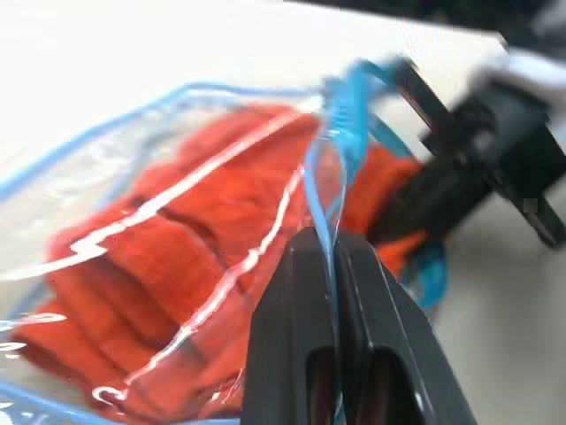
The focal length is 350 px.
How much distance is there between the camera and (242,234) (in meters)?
0.16

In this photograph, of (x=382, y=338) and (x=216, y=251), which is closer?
(x=382, y=338)

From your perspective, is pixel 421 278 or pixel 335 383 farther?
pixel 421 278

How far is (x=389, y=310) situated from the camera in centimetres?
6.3

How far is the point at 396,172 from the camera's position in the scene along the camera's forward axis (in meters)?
0.17

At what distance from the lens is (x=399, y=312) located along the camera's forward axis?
6.3cm

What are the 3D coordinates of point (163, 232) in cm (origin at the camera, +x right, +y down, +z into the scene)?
(-5.0, 0.8, 14.6)

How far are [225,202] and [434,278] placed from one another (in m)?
0.11

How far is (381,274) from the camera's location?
69 mm

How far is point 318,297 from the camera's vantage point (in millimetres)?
64

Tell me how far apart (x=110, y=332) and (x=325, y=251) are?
105 mm

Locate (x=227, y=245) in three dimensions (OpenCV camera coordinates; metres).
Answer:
(-0.024, 0.014, 0.153)

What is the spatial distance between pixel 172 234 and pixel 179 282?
0.066ft

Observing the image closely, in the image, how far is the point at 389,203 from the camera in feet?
0.53

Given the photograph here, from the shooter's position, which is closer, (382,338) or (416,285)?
(382,338)

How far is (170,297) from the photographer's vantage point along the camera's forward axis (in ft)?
0.46

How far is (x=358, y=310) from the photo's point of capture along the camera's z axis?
62 mm

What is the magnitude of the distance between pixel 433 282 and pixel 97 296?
15.1 centimetres

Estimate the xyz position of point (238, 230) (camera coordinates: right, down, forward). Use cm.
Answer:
(-2.0, 0.7, 15.7)

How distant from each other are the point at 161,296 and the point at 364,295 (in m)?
0.10

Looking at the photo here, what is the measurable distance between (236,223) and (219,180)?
0.03 m
